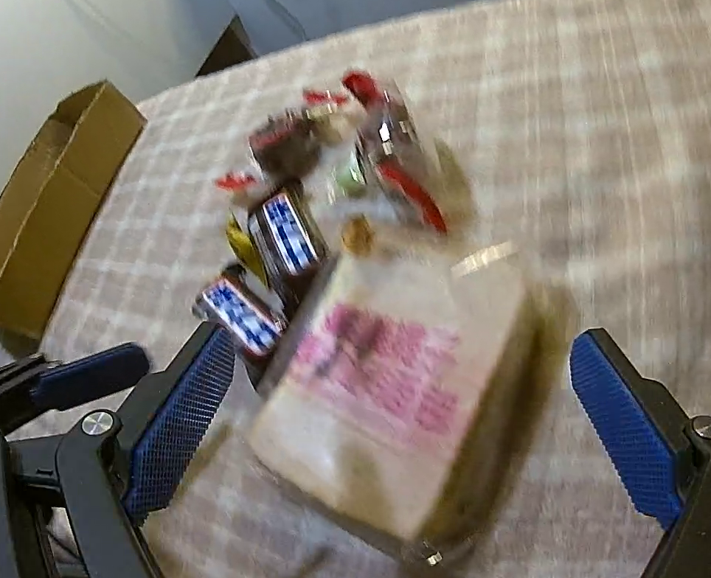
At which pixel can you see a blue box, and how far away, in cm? Blue box not visible
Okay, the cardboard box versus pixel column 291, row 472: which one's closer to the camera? Pixel column 291, row 472
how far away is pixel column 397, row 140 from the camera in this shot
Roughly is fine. 19 centimeters
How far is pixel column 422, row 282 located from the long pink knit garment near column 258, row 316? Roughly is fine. Long pink knit garment not found
